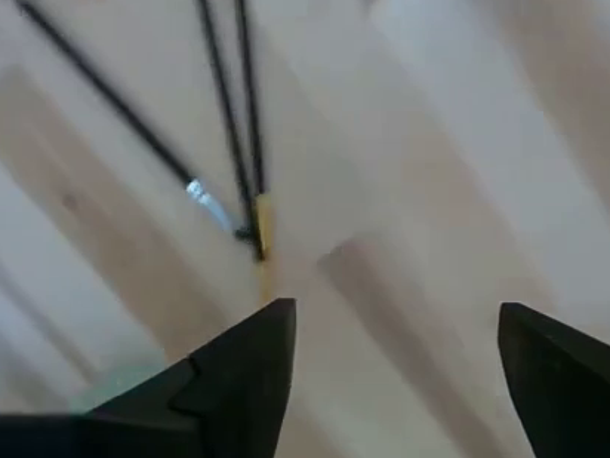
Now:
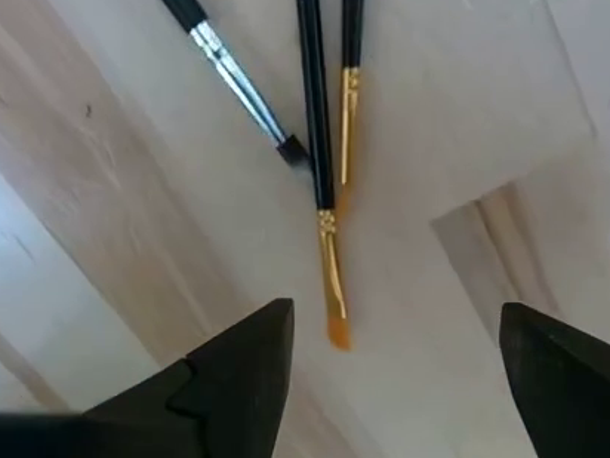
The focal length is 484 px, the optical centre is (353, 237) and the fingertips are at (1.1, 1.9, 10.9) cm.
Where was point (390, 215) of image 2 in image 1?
[294, 260]
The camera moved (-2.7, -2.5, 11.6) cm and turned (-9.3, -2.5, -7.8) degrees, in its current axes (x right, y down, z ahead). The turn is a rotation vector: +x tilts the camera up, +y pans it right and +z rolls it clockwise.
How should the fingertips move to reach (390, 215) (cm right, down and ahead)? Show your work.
Match in image 1: (294, 260)
Lens distortion: small
Corrected for the turn = (294, 260) rotated by (9.3, 2.5, 7.8) degrees = (318, 175)
Disparity in x = 318 − 390 = -72 px
Pixels from centre = 318 − 353 = -35 px
Depth = (focal length × move right − pixels from centre × move ahead) / disparity = (484 × (-2.7) − (-35) × 11.6) / (-72) = (-1306.8 − (-406)) / (-72) = -900.8 / (-72) = 12.5 cm
Right of the camera = (x − centre x) × depth / focal length = (390 − 353) × 12.5 / 484 = 1.0 cm
Down from the camera = (y − centre y) × depth / focal length = (215 − 237) × 12.5 / 484 = -0.6 cm
Offset = (right, down, depth) − fingertips = (1.0, -0.6, 12.5) − (1.1, 1.9, 10.9) = (-0.1, -2.5, 1.6) cm
Between the fingers? no
